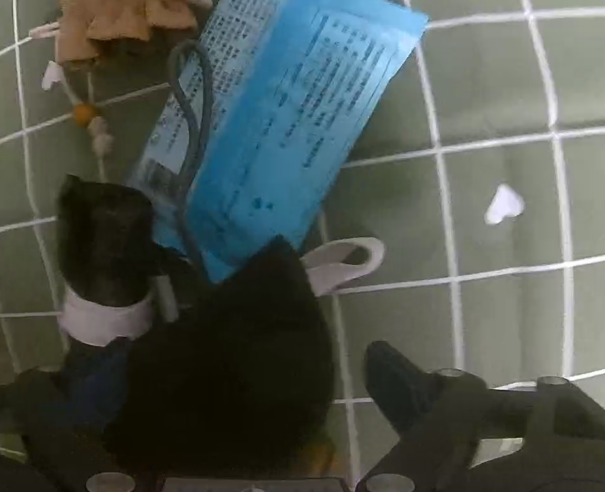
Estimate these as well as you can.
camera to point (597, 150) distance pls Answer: Approx. 0.158 m.
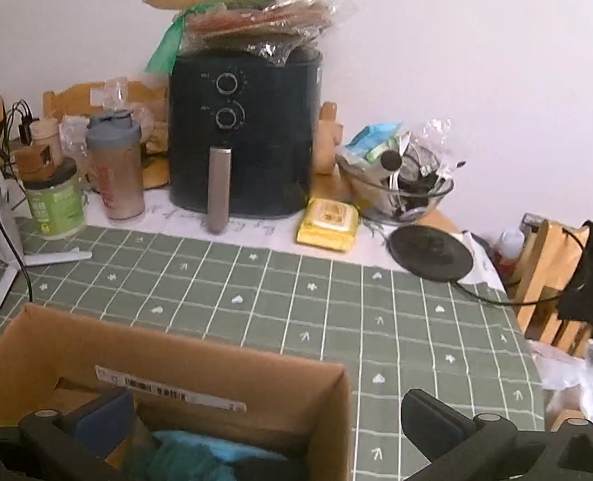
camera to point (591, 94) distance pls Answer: Approx. 0.769 m.
